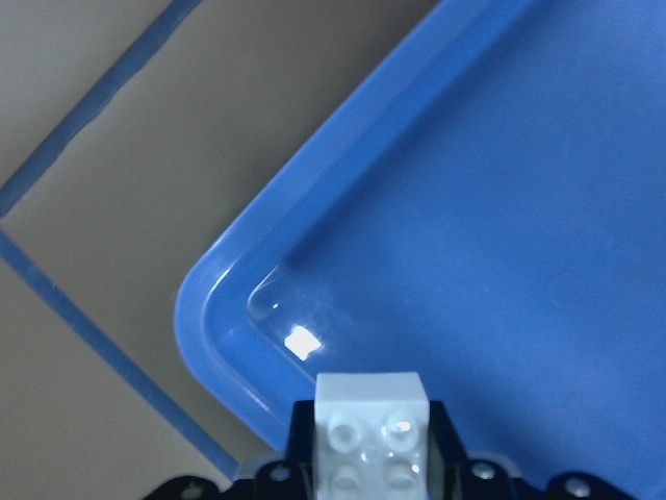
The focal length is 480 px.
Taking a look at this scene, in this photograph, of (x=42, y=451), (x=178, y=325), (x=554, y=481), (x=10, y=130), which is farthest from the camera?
(x=42, y=451)

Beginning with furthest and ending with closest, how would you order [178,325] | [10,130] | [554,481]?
[10,130] → [178,325] → [554,481]

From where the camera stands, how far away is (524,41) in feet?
0.70

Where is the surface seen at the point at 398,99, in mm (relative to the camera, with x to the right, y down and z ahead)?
(28, -68, 215)

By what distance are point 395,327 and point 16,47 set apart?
221 mm

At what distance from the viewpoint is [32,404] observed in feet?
0.81

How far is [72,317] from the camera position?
0.24 meters

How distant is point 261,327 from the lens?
0.23 metres

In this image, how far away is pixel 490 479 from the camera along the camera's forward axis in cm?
10.9

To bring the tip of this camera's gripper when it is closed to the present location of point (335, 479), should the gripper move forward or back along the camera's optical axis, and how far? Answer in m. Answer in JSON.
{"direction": "back", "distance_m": 0.021}

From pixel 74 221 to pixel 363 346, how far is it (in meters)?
0.15

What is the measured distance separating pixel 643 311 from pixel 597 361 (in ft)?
0.10

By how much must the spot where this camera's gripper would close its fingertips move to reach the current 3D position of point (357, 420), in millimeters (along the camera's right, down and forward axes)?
(-6, -9, -21)

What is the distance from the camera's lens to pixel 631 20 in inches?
8.28

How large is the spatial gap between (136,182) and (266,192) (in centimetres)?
7.6

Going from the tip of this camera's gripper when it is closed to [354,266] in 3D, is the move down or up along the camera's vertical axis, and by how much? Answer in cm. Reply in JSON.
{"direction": "up", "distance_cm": 5.1}

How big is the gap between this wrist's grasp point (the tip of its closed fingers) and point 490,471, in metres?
0.06

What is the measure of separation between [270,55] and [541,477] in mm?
241

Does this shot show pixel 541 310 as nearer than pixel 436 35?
No

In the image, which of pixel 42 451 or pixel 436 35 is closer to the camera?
pixel 436 35

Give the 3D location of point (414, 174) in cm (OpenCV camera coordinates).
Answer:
(3.6, -3.6, 22.2)

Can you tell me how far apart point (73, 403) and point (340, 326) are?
14.3 cm

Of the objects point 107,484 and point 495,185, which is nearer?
point 495,185

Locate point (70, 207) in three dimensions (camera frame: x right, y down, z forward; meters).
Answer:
(-0.128, -0.021, 0.232)

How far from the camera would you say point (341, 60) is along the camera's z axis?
0.22 meters

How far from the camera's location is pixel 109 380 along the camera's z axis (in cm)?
24.3

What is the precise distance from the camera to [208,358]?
21.9 centimetres
